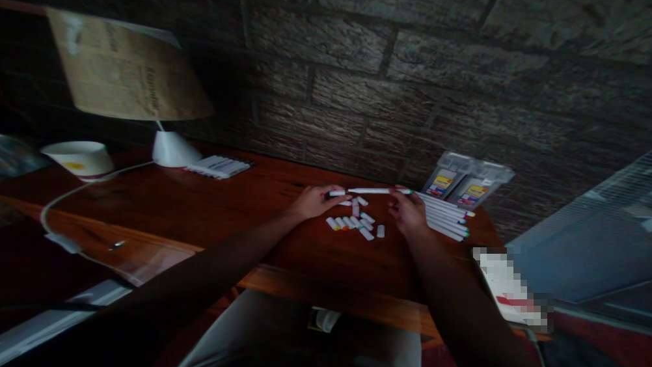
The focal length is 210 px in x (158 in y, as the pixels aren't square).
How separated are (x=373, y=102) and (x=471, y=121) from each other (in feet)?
0.765

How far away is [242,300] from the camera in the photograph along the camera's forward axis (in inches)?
16.86

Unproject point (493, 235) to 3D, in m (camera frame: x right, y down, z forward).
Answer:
(0.400, 0.164, 0.432)

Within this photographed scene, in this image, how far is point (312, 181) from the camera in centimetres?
57.0

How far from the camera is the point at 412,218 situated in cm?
35.2

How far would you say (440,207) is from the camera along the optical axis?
0.482 meters

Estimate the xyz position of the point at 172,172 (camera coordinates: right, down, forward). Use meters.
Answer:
(-0.344, -0.032, 0.539)

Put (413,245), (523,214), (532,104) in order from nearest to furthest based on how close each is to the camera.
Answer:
(413,245) < (532,104) < (523,214)

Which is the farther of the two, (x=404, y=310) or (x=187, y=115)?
(x=187, y=115)

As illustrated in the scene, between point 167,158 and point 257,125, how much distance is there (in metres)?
0.244

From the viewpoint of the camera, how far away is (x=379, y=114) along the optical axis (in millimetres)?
500

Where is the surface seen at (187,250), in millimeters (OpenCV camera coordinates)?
(-184, 123, 309)

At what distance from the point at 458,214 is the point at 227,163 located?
611mm

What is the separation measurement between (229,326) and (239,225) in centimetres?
24.9

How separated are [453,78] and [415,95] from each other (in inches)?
3.12

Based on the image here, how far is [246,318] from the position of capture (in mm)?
397

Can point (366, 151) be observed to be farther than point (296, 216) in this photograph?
Yes

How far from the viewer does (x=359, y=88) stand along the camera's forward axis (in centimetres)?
48.1

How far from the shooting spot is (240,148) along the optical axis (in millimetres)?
720

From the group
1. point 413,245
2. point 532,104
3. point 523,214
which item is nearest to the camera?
point 413,245

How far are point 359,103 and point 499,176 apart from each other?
1.302 ft

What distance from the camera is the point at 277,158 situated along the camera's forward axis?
701 millimetres
